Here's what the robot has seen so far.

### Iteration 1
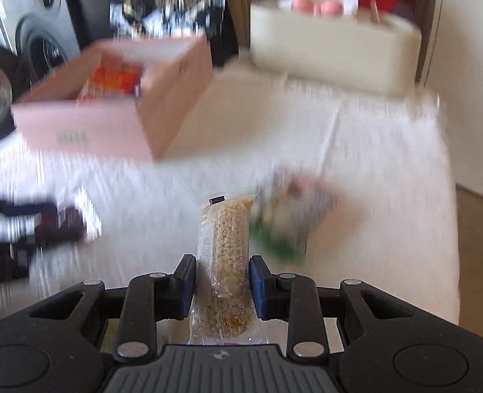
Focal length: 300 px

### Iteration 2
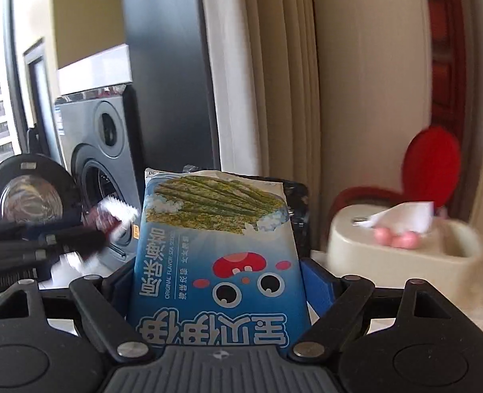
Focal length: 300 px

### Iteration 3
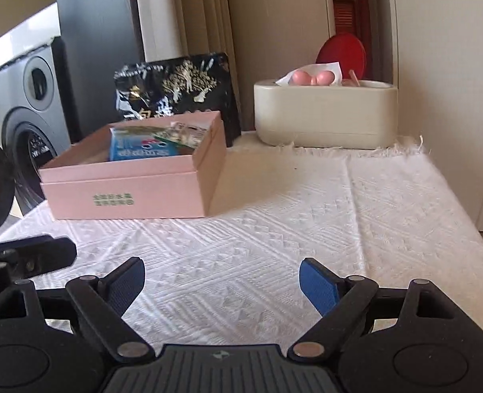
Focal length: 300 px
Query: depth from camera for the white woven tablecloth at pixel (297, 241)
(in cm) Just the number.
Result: 26
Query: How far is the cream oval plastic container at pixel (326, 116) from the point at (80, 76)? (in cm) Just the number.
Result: 69
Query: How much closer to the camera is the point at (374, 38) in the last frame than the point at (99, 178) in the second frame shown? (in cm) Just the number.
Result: 18
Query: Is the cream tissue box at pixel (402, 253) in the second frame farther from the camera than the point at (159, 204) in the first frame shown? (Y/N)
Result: Y
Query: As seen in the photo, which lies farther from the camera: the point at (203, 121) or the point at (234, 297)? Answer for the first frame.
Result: point at (203, 121)
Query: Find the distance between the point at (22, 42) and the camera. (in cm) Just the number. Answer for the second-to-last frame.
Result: 127
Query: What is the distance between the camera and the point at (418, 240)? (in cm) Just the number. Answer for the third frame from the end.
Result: 21
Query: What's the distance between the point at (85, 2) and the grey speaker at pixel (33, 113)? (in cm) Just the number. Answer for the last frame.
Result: 45
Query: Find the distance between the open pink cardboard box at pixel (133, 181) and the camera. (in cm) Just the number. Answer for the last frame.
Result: 29
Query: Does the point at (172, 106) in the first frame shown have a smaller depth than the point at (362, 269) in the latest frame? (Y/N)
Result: N
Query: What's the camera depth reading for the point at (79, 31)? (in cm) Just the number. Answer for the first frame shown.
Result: 70
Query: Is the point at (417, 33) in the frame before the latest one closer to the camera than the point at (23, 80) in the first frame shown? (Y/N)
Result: Y
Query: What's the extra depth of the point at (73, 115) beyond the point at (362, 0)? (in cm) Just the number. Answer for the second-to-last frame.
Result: 39
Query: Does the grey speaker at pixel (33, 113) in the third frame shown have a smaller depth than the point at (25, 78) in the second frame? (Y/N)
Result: Y
